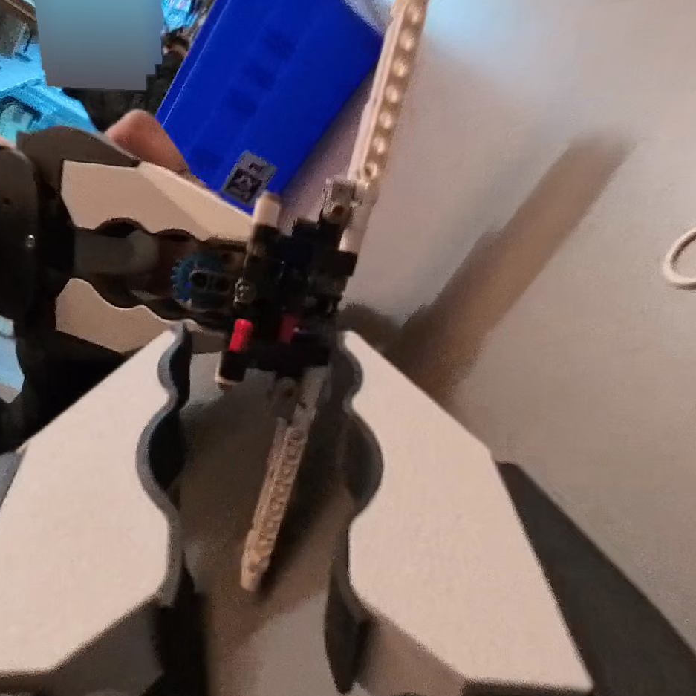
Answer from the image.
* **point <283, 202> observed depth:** 18.4 inches
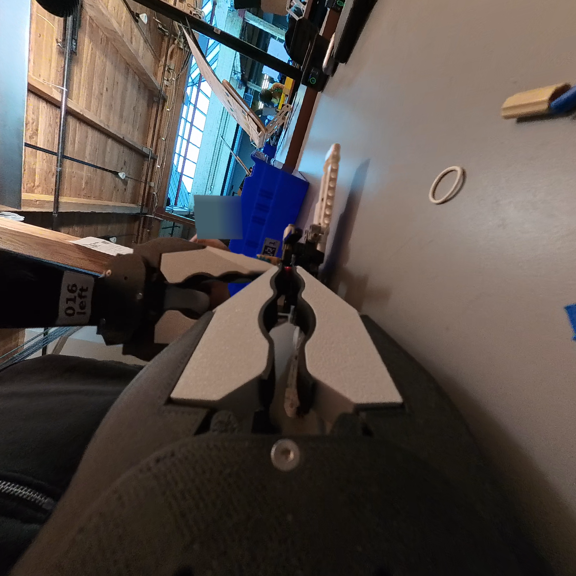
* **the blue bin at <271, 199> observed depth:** 16.2 inches
